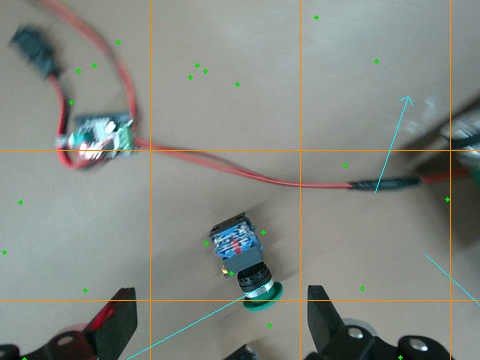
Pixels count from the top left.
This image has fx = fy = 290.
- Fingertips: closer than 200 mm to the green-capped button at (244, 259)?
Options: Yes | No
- Yes
